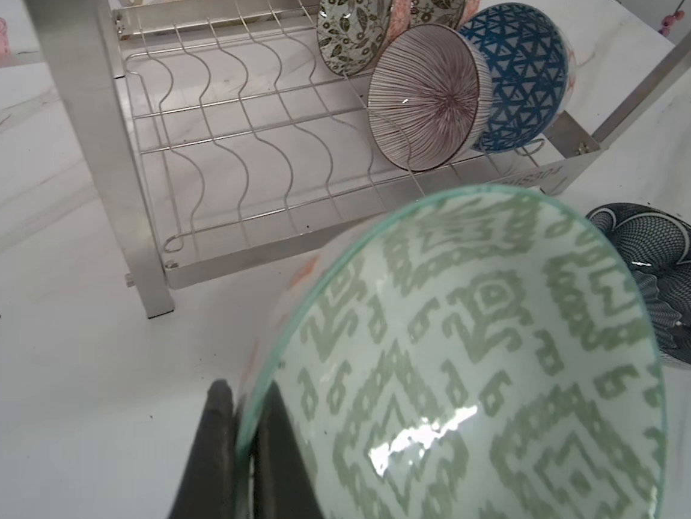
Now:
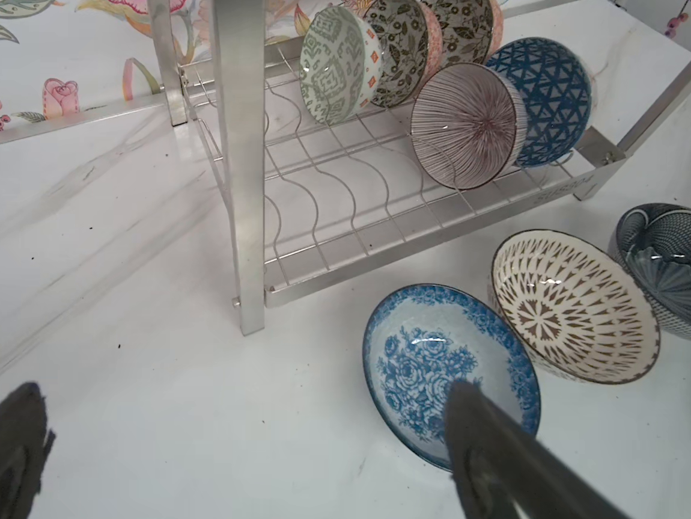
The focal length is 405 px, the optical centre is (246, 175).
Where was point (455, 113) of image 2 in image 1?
[417, 87]
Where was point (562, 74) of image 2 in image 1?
[540, 50]
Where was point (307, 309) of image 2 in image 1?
[224, 291]
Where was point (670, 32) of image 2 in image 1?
[664, 30]
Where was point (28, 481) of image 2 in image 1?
on the gripper
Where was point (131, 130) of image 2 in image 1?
hidden
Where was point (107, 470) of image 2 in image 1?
out of view
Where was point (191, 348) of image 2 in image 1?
[83, 326]
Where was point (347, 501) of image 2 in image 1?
hidden
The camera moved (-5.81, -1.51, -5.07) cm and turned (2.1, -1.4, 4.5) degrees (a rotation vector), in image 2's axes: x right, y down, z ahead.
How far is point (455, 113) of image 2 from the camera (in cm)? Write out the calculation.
Same point in image 1: (417, 87)
Lens distortion: small
Corrected for the turn = (417, 87) rotated by (-2.1, 1.4, -4.5) degrees = (420, 88)
Shift in x = 420 − 455 = -35 px
Pixels from centre = 420 − 246 = 174 px
Depth = (focal length × move right − pixels from centre × move ahead) / shift = (405 × (-5.81) − 174 × (-5.07)) / (-35) = (-2353.05 − (-882.18)) / (-35) = -1470.87 / (-35) = 42.0 cm
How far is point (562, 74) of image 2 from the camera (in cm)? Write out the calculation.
Same point in image 1: (540, 50)
Lens distortion: small, but non-square pixels can throw off triangulation
Depth ≈ 36.0 cm
